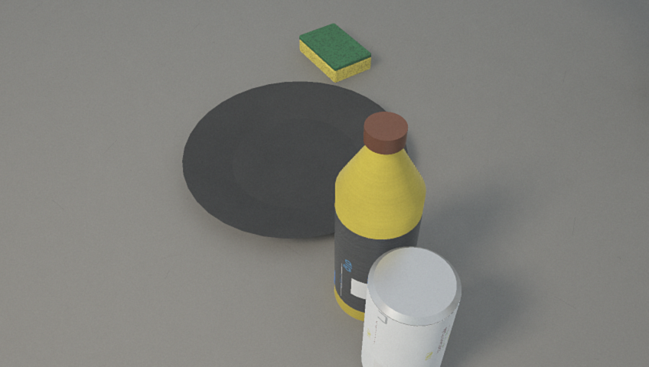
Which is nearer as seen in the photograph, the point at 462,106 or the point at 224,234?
the point at 224,234

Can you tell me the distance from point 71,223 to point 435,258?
1.272 feet

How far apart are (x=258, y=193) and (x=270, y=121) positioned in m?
0.116

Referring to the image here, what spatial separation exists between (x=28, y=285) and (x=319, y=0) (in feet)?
1.921

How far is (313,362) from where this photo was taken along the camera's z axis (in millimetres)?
499

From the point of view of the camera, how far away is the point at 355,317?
1.728 ft

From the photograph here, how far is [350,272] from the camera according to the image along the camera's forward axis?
0.482m

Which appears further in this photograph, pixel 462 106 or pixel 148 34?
pixel 148 34

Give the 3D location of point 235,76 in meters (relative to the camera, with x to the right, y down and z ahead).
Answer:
(-0.118, -0.143, 0.776)

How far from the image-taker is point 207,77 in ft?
2.540

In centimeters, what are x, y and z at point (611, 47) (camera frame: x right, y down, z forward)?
(40.0, -18.9, 81.4)

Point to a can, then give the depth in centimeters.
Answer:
[409, 309], 39.5 centimeters

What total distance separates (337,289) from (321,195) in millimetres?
130

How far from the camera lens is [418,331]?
0.397 m

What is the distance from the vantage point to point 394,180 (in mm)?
412

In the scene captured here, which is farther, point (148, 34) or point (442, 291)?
point (148, 34)

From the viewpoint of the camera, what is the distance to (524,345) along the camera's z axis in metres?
0.509

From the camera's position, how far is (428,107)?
729mm

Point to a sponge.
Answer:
[334,52]
